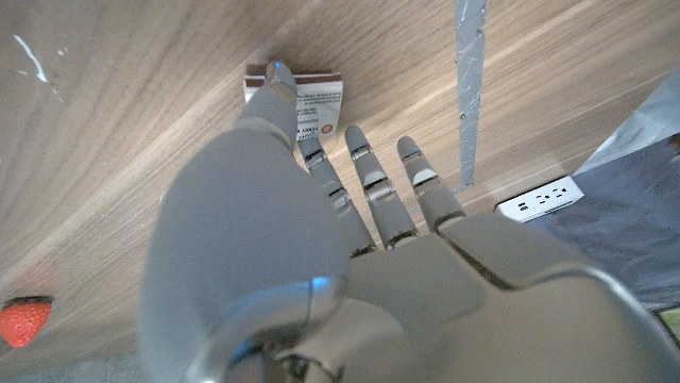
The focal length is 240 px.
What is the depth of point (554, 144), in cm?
34.0
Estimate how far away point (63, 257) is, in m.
0.235
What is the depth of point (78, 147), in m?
0.143
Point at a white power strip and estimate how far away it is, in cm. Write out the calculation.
Pixel: (558, 193)
Edge pixels: (534, 190), (544, 214)
Span in pixels = sqrt((544 - 534)^2 + (214 - 190)^2) = 26 px
Real span ≈ 5.1 cm
Distance from the camera = focal length * real span / span in pixels = 240 * 5.1 / 26 = 47.1 cm
